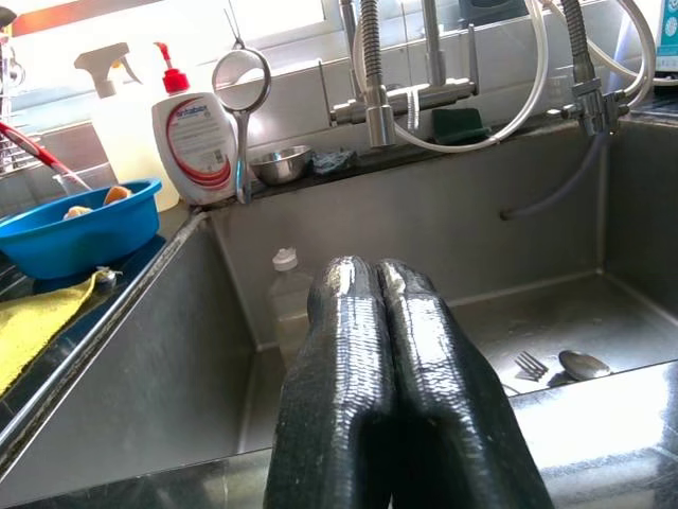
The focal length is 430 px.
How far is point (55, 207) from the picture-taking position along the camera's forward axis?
1.554ft

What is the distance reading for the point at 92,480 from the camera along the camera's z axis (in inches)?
9.24

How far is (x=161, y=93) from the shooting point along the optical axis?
1.671 feet

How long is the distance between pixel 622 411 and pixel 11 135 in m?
0.61

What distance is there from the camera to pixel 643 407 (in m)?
0.14

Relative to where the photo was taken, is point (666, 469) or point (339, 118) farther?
point (339, 118)

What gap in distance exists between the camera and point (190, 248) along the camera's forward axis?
46.0cm

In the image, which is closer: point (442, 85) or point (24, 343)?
point (24, 343)

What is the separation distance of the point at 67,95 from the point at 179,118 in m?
0.16

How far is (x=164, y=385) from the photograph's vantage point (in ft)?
1.11

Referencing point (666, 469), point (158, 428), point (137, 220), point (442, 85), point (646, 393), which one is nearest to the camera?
point (666, 469)

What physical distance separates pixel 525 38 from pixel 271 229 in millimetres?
413

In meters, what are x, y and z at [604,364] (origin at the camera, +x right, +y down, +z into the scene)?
(0.283, 0.122, 0.451)

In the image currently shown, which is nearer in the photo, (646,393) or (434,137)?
(646,393)

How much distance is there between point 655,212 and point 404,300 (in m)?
0.54

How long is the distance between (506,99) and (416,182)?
0.17 meters

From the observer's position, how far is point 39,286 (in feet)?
1.27

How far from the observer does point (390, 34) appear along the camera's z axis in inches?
21.02

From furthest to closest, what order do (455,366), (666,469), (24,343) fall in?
(24,343) → (666,469) → (455,366)

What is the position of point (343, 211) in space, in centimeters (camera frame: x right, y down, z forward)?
(0.1, -5.4, 56.3)

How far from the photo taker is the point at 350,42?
0.50 m

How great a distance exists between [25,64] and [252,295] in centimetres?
40.4

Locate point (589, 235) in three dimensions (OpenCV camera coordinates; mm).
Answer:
(350, -22, 594)
